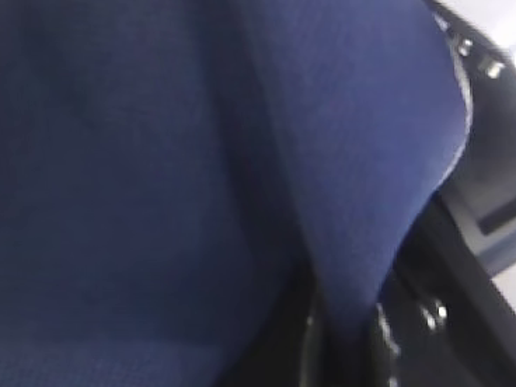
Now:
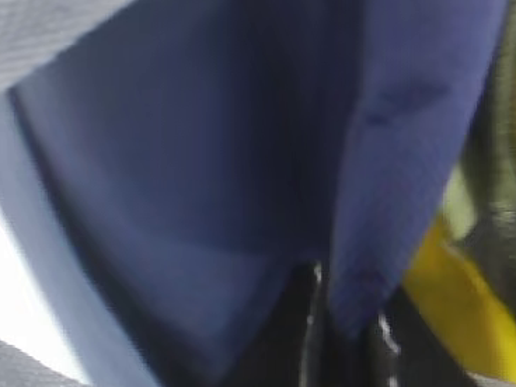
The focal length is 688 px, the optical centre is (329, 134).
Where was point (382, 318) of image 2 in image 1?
on the gripper
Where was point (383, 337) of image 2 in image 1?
on the gripper
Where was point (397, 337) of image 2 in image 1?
on the gripper
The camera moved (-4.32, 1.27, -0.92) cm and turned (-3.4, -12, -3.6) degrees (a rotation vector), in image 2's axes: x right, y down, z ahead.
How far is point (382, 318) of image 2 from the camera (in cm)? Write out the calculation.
Match in image 1: it moves with the camera, so can't triangulate
Estimated depth ≈ 9.7 cm
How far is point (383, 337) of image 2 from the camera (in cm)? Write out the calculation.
Match in image 1: it moves with the camera, so can't triangulate
Estimated depth ≈ 9.8 cm
